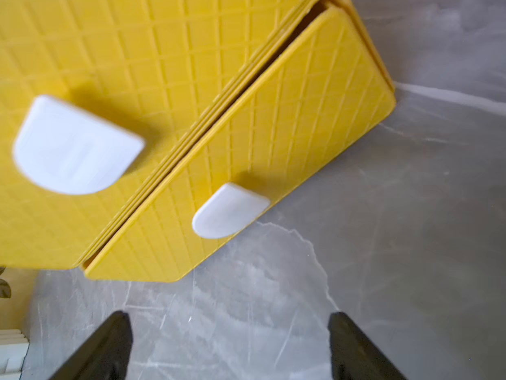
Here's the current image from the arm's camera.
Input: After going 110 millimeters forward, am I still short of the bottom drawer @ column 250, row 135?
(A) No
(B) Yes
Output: (A)
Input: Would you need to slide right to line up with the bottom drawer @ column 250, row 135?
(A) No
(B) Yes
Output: (B)
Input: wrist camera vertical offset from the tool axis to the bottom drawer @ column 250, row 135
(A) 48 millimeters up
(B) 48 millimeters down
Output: (A)
